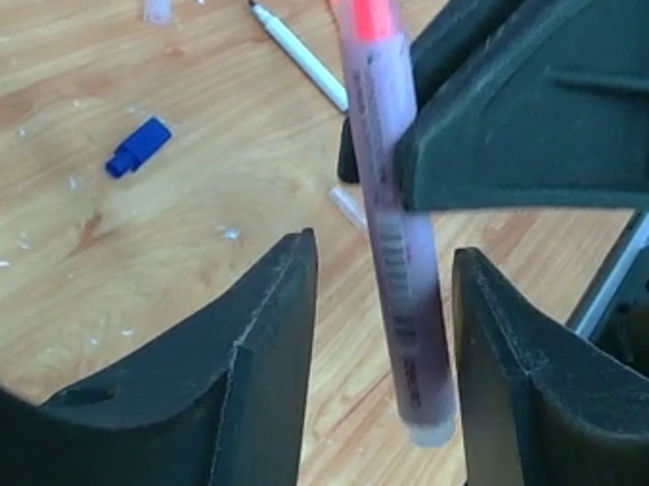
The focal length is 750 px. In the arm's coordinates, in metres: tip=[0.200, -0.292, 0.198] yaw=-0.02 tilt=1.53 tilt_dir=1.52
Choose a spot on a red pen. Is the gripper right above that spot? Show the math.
Red pen: at (383, 81)
Spot straight below the gripper: (381, 256)
Offset right in the picture ≈ -0.026 m
Offset up in the picture ≈ 0.004 m
Picture right, in the arm's axes = (cos(yaw), sin(yaw)) = (cos(-0.02), sin(-0.02)) = (1.000, -0.020)
Picture up, in the arm's axes = (-sin(yaw), cos(yaw)) = (0.020, 1.000)
Move = offset right × picture right + offset up × picture up = -0.026 × (1.000, -0.020) + 0.004 × (0.020, 1.000) = (-0.026, 0.005) m
Target = tip + move = (0.200, -0.292) + (-0.026, 0.005) = (0.174, -0.287) m
Distance to move = √((-0.026)² + 0.005²) = 0.026 m
Lined up (within 0.02 m)? 0.026 ≥ 0.02, so no
